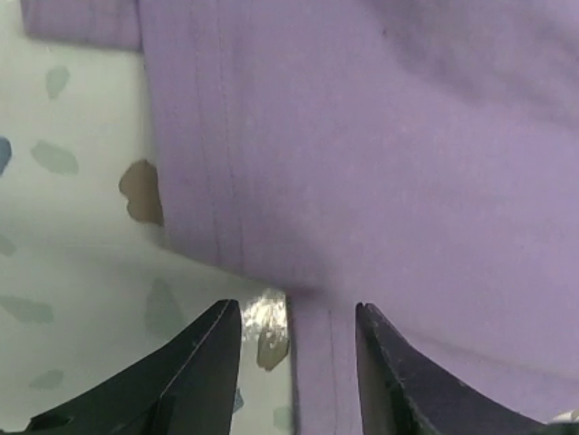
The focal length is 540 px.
The depth of the bench located at (15, 236) is 0.14m.
In the depth comparison of the spot at (93, 62) and the spot at (243, 395), the closer one is the spot at (93, 62).
Of the spot at (380, 225) and the spot at (2, 19), the camera is farther from the spot at (380, 225).
The vector from the bench located at (15, 236) to the spot at (2, 19) has a length of 0.05m.
The spot at (380, 225) lies at a distance from the spot at (85, 361) of about 0.10m.
The spot at (120, 295) has a depth from the camera of 0.15m.
The estimated depth of the spot at (85, 361) from the camera is 0.15m.
